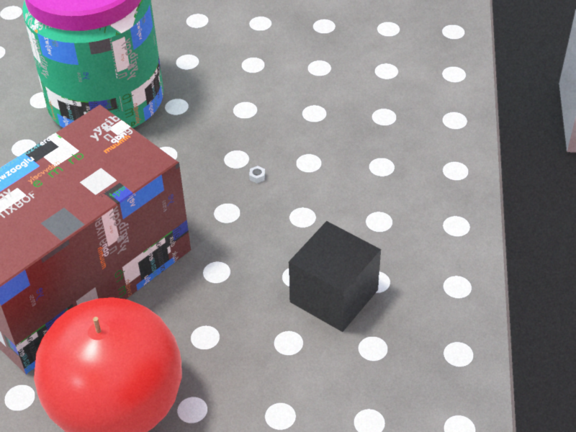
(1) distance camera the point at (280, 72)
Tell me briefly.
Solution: The point at (280, 72) sits about 75.8 centimeters away.
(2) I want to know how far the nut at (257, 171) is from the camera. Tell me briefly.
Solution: 69.0 centimeters from the camera.
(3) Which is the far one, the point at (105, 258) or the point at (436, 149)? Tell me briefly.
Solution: The point at (436, 149) is further.
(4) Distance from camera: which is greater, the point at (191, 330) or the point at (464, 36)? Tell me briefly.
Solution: The point at (464, 36) sits farther back.
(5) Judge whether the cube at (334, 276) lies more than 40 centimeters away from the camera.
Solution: Yes
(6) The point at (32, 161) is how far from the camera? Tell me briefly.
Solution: Its depth is about 59.3 centimeters.
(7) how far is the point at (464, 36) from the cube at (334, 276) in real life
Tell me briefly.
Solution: I get 27.5 centimeters.
